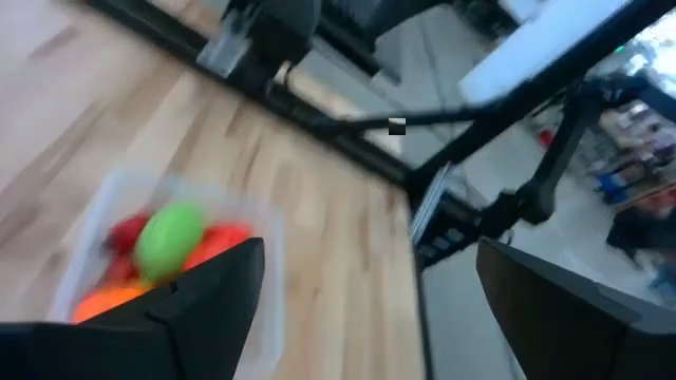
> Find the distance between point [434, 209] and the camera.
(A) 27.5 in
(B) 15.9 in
A
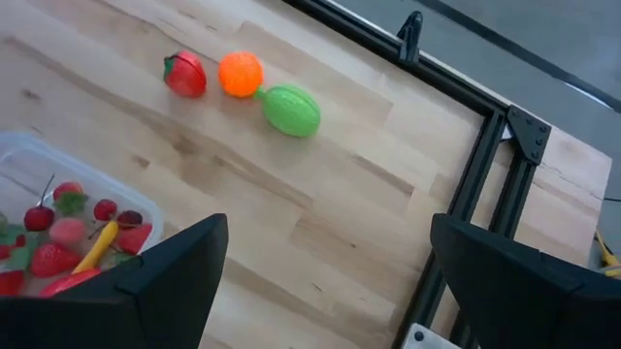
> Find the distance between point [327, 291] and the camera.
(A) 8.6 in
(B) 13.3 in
B
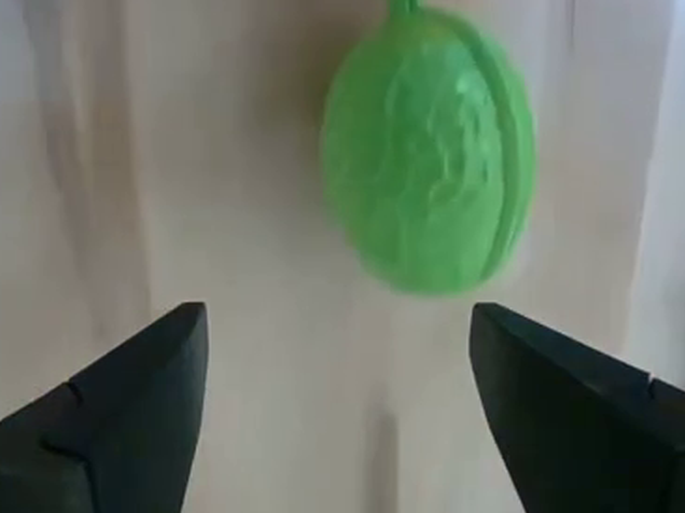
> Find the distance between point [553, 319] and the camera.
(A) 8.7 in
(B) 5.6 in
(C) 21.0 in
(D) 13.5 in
A
